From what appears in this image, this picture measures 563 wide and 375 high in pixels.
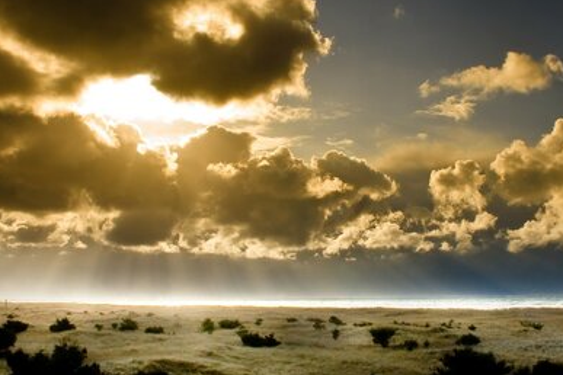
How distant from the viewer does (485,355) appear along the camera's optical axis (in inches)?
737

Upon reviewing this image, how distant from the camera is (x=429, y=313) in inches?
2549

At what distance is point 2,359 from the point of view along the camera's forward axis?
2402 cm

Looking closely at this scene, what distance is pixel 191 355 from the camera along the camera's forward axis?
2343 centimetres

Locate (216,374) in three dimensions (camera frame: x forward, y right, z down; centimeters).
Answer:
(1965, -223, 647)

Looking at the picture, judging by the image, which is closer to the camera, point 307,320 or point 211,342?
point 211,342

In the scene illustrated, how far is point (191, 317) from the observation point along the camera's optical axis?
169 ft

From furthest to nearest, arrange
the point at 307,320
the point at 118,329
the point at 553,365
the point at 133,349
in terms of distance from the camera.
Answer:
the point at 307,320, the point at 118,329, the point at 133,349, the point at 553,365

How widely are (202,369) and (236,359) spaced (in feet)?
9.63

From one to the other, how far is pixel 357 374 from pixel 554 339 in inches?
541

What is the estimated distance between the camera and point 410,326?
128 ft

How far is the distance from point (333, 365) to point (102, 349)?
37.3 ft

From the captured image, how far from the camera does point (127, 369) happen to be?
19942 millimetres

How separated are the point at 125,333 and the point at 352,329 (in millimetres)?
14043

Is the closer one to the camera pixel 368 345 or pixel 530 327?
pixel 368 345

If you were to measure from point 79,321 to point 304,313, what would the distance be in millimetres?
30360

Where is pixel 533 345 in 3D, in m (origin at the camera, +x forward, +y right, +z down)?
(25.78, 11.83, 7.44)

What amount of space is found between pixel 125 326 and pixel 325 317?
2401 centimetres

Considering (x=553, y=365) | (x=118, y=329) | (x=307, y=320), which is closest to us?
(x=553, y=365)

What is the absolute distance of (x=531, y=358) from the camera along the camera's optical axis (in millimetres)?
22392

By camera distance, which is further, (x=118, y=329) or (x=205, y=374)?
(x=118, y=329)

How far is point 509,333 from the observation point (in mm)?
33366

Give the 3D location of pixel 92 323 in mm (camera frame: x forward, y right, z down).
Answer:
(41716, -13605, 9868)
